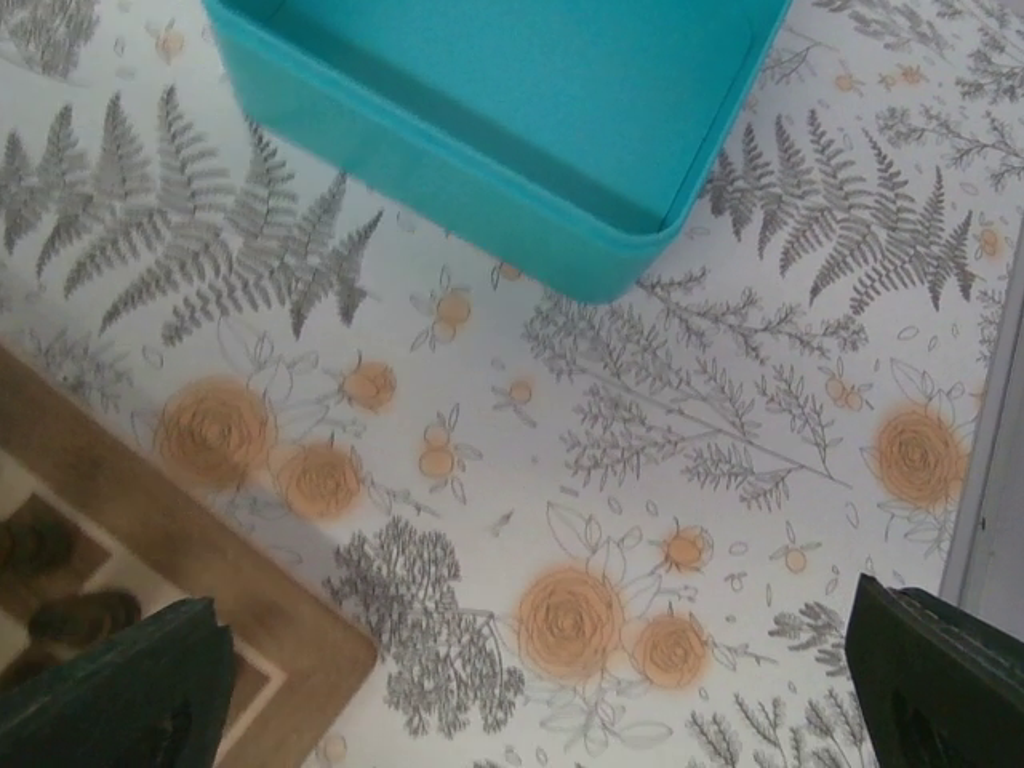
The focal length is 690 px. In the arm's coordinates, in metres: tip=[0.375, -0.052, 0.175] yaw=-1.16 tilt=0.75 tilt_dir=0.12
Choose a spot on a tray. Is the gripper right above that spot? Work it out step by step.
Tray: at (525, 116)
Spot straight below the gripper: (444, 601)
Error right in the image ~ 0.027 m
Error up in the image ~ 0.201 m
Image right, in the arm's axes = (cos(yaw), sin(yaw)) = (cos(-1.16), sin(-1.16)) = (0.399, -0.917)
Image up, in the arm's axes = (-sin(yaw), cos(yaw)) = (0.917, 0.399)
Move = error right * image right + error up * image up = 0.027 * (0.399, -0.917) + 0.201 * (0.917, 0.399) = (0.195, 0.055) m
New position = tip + move = (0.375, -0.052) + (0.195, 0.055) = (0.570, 0.003) m
Length of the move = sqrt(0.195**2 + 0.055**2) = 0.203 m
Lined up (within 0.02 m)? 0.203 >= 0.02, so no
